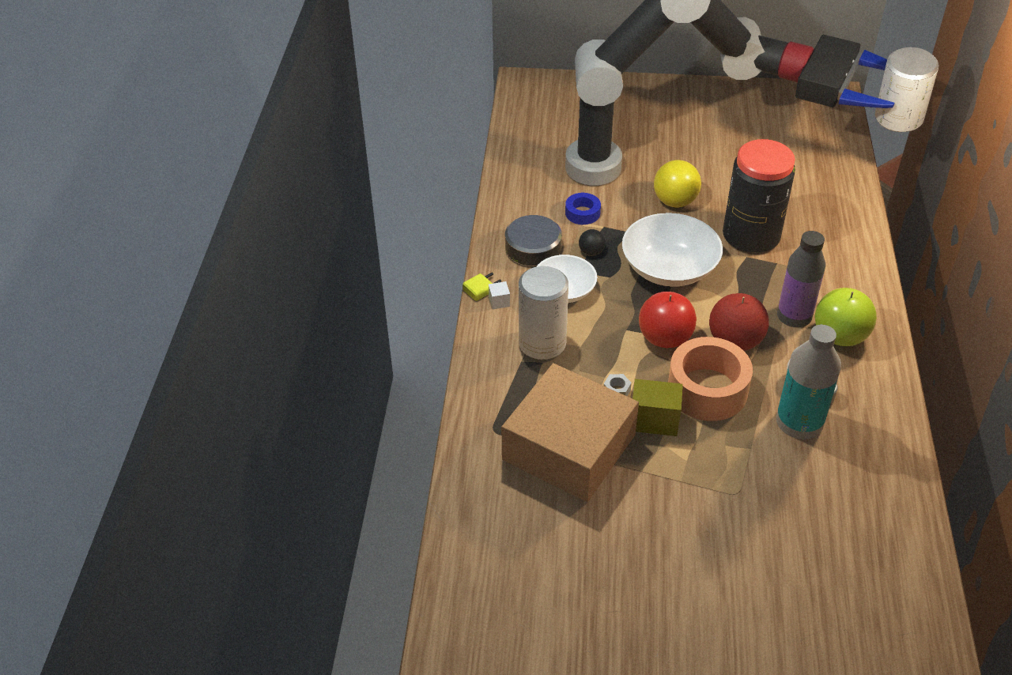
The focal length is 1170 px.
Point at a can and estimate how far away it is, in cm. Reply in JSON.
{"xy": [907, 88], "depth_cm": 173.5}
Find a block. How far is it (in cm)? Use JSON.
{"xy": [499, 295], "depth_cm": 166.4}
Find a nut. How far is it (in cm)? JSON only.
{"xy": [618, 382], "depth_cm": 157.2}
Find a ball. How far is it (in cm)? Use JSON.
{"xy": [591, 242], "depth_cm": 172.7}
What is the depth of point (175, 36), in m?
3.803
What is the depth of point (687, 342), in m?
1.566
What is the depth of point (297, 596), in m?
1.937
